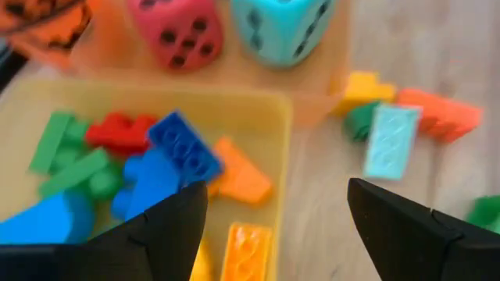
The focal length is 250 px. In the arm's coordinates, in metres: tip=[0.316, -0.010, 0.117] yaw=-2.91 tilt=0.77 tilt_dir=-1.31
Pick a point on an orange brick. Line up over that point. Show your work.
Orange brick: pixel (249, 251)
Going straight down, the gripper lands at: (269, 223)
Error right in the picture ≈ -0.017 m
Error up in the picture ≈ -0.024 m
Picture right, in the arm's axes = (cos(yaw), sin(yaw)) = (cos(-2.91), sin(-2.91)) = (-0.973, -0.230)
Picture up, in the arm's axes = (-sin(yaw), cos(yaw)) = (0.230, -0.973)
Move = error right * picture right + error up * picture up = -0.017 * (-0.973, -0.230) + (-0.024) * (0.230, -0.973) = (0.011, 0.027) m
Goal = tip + move = (0.316, -0.010) + (0.011, 0.027) = (0.327, 0.017) m
Length of the move = sqrt(0.011^2 + 0.027^2) = 0.029 m
Lined up already (within 0.02 m)? 0.029 >= 0.02, so no
